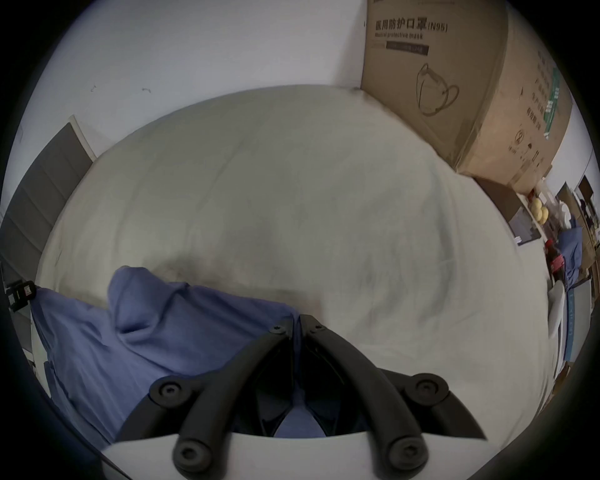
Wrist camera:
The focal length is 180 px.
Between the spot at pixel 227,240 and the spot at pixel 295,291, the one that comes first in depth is the spot at pixel 295,291.
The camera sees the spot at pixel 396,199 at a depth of 182 millimeters.
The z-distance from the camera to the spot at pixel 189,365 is 97 millimeters.
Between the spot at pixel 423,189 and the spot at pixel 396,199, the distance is 59 millimeters.
